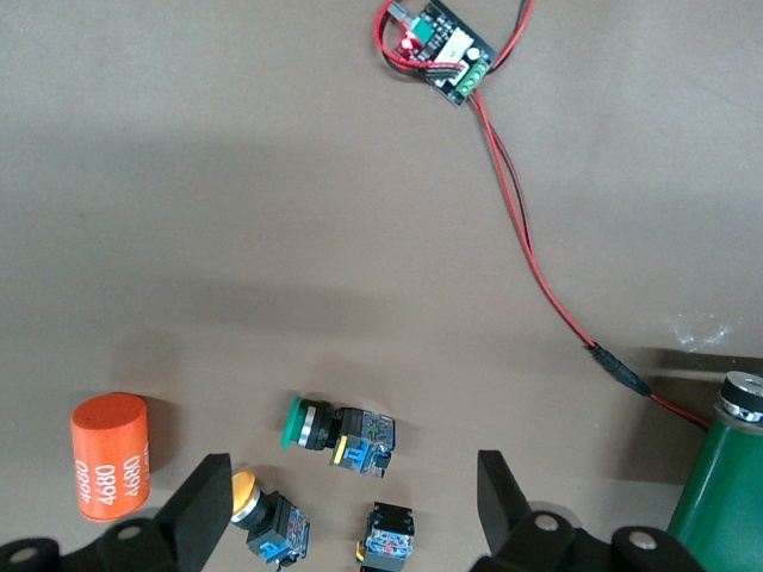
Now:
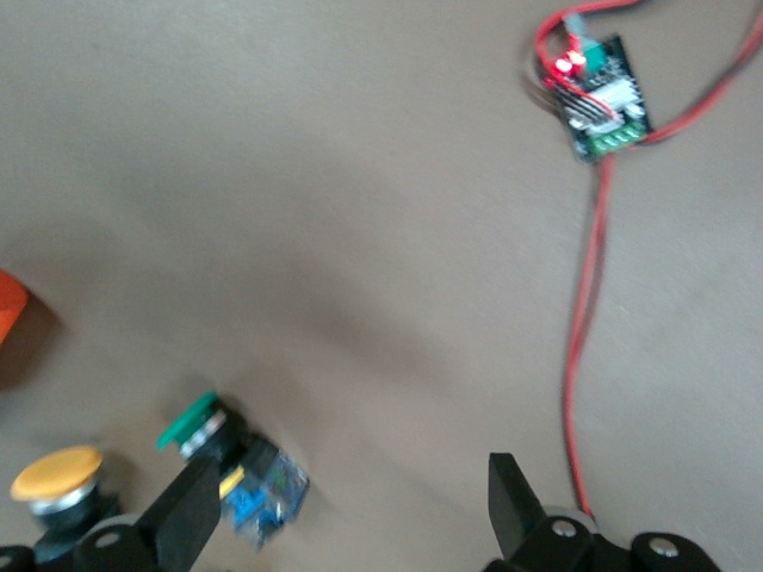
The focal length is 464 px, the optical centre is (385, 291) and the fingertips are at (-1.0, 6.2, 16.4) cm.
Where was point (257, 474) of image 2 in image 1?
[356, 433]
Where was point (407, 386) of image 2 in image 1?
[423, 324]
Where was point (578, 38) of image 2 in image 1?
[404, 19]
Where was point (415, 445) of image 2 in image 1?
[450, 360]
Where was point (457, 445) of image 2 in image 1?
[479, 345]
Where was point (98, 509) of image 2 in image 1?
[271, 504]
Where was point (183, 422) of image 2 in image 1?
[290, 425]
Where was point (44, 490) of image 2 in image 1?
[232, 507]
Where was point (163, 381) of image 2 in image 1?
[262, 406]
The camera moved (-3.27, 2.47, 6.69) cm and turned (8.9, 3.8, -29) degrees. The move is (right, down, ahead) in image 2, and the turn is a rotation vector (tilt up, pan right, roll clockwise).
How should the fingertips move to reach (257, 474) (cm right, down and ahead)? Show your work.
Same point in image 1: (356, 433)
Lens distortion: small
Corrected for the turn = (356, 433) rotated by (-8.9, -3.8, 29) degrees = (235, 472)
Shift in x = 235 - 257 = -22 px
Pixels from centre = 235 - 385 = -150 px
Depth = (focal length * move right - pixels from centre * move ahead) / shift = (464 * (-3.27) - (-150) * 6.69) / (-22) = (-1517.28 - (-1003.5)) / (-22) = -513.78 / (-22) = 23.4 cm
Right of the camera = (x - centre x) * depth / focal length = (257 - 385) * 23.4 / 464 = -6.5 cm
Down from the camera = (y - centre y) * depth / focal length = (474 - 291) * 23.4 / 464 = 9.2 cm
From the fingertips = (right, down, depth) - fingertips = (-6.5, 9.2, 23.4) - (-1.0, 6.2, 16.4) = (-5.5, 3.0, 7.0) cm
Is that point where the fingertips would close? no
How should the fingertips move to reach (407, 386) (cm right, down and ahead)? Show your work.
Same point in image 1: (423, 324)
Lens distortion: small
Corrected for the turn = (423, 324) rotated by (-8.9, -3.8, 29) degrees = (355, 402)
Shift in x = 355 - 407 = -52 px
Pixels from centre = 355 - 385 = -30 px
Depth = (focal length * move right - pixels from centre * move ahead) / shift = (464 * (-3.27) - (-30) * 6.69) / (-52) = (-1517.28 - (-200.7)) / (-52) = -1316.58 / (-52) = 25.3 cm
Right of the camera = (x - centre x) * depth / focal length = (407 - 385) * 25.3 / 464 = 1.2 cm
Down from the camera = (y - centre y) * depth / focal length = (386 - 291) * 25.3 / 464 = 5.2 cm
From the fingertips = (right, down, depth) - fingertips = (1.2, 5.2, 25.3) - (-1.0, 6.2, 16.4) = (2.2, -1.0, 8.9) cm
Is that point where the fingertips would close? no
